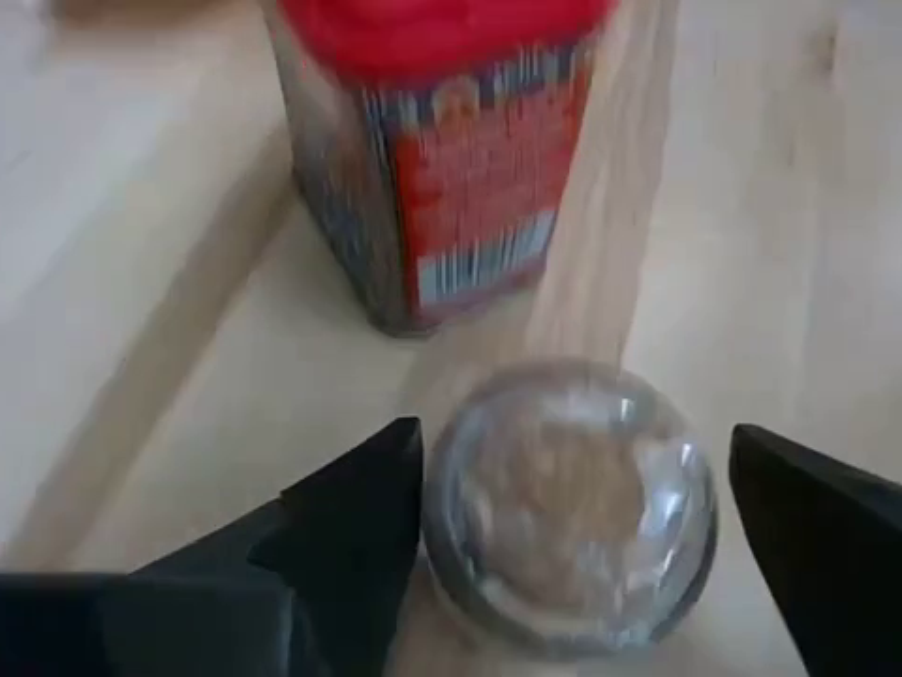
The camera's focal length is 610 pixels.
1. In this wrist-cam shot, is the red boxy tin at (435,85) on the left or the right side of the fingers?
For the red boxy tin at (435,85), it's left.
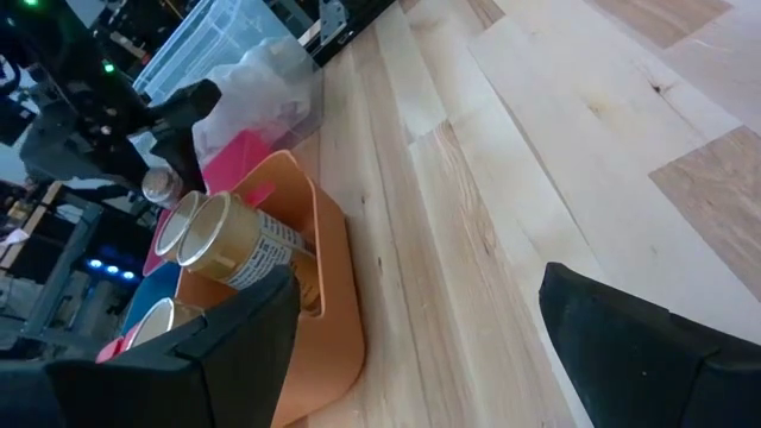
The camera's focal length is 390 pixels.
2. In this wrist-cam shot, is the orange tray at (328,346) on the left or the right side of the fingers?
For the orange tray at (328,346), it's left.
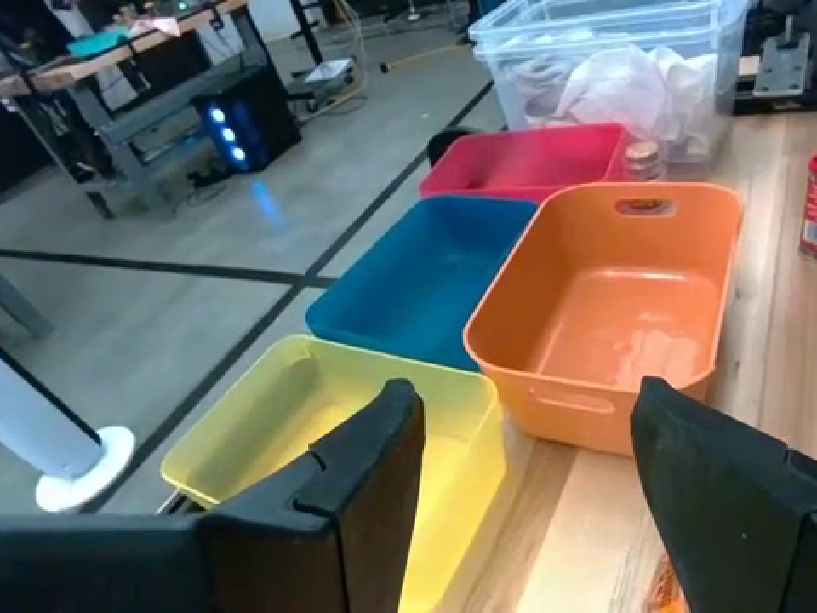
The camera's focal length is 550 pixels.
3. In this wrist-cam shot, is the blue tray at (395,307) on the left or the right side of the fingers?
For the blue tray at (395,307), it's left.
